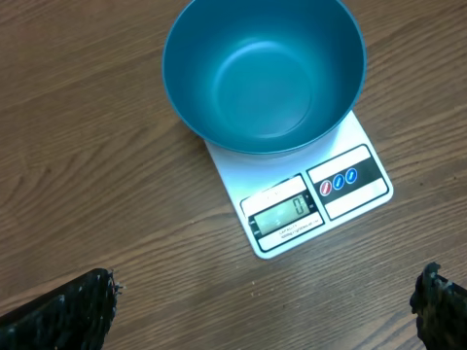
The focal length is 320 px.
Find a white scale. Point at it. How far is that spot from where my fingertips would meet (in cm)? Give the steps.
Where the fingertips would meet: at (265, 287), depth ≈ 9.5 cm
White scale: at (301, 191), depth ≈ 31.3 cm
Ahead = object depth − fingertip depth = 31.3 − 9.5 = 21.8 cm
Right of the fingertips ≈ 3.3 cm
Down from the fingertips ≈ -1.9 cm
Straight-line distance = √(ahead² + right² + down²) = √(21.8² + 3.3² + (-1.9)²) = 22.1 cm
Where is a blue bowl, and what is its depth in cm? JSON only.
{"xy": [264, 66], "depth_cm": 32.4}
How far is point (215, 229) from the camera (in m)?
0.33
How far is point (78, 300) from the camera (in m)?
0.08
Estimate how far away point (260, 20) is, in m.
0.31
